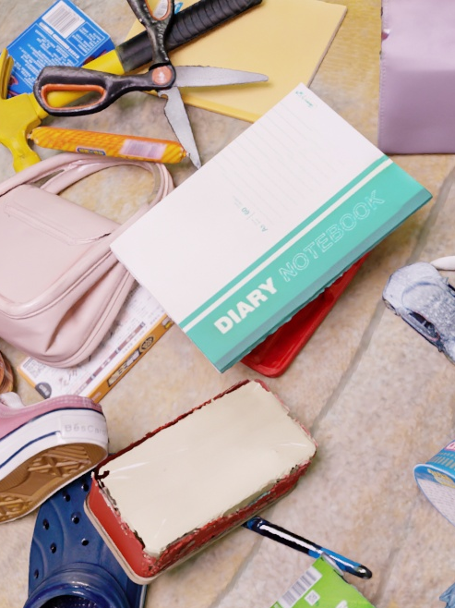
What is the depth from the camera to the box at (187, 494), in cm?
64.6
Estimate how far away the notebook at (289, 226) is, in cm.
67.1
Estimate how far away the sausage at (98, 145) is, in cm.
80.2
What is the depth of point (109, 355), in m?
0.765
